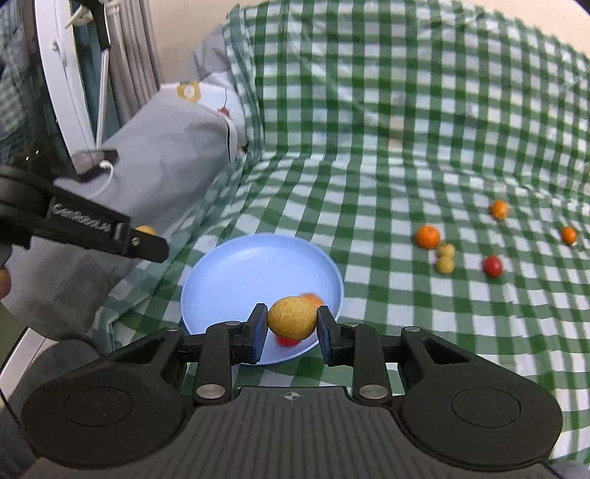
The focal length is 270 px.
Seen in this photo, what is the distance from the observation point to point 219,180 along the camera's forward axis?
1.700 ft

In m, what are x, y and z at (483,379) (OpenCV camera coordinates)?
(0.049, 0.034, 0.052)

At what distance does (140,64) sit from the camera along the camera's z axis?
73.0cm

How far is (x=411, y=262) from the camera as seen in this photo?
0.377 meters

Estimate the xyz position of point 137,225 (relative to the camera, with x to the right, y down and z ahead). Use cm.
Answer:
(-23.5, -3.3, 37.3)

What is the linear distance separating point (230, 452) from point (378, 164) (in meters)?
0.616

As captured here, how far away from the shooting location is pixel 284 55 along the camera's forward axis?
21.30 inches

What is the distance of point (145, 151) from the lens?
39.3cm

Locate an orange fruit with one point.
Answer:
(313, 298)

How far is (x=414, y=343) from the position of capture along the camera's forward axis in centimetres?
8.0

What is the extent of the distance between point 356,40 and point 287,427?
687mm

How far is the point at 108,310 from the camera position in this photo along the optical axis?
0.903 ft

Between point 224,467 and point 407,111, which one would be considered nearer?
point 224,467

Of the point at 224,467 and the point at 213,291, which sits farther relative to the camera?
the point at 213,291

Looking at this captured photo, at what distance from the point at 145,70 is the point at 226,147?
0.619 metres

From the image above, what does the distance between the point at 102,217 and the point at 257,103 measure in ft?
1.884

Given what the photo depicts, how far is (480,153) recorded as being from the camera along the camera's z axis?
527 millimetres

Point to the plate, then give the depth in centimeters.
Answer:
(253, 265), 38.2 centimeters

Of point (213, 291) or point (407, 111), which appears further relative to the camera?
point (407, 111)
